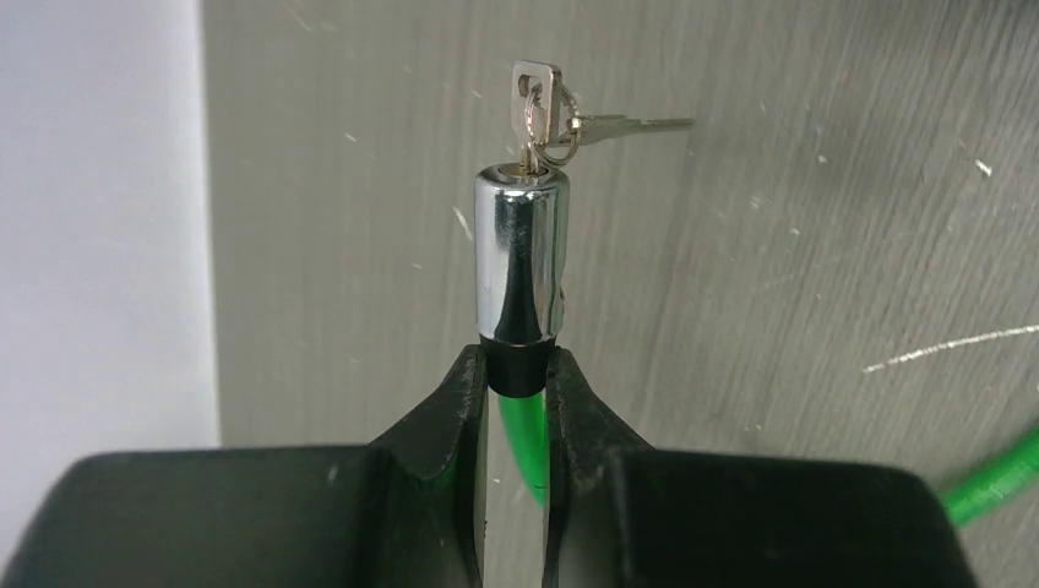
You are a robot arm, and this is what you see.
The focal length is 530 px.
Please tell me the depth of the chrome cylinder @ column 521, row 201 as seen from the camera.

approx. 115 millimetres

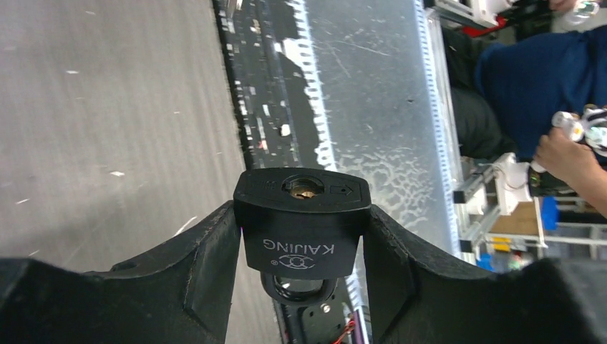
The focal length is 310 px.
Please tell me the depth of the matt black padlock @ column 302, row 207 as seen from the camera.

approx. 120 millimetres

